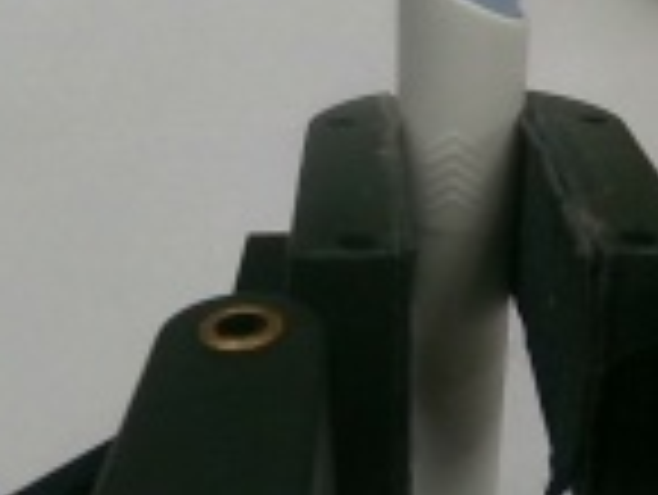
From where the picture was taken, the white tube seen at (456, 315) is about 112 mm away.
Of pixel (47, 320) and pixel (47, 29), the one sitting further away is pixel (47, 29).
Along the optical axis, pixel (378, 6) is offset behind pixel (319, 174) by 170 mm.
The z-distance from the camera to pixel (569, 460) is 88 mm.
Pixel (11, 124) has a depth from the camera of 264 mm.
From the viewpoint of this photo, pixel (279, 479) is 62 mm away.
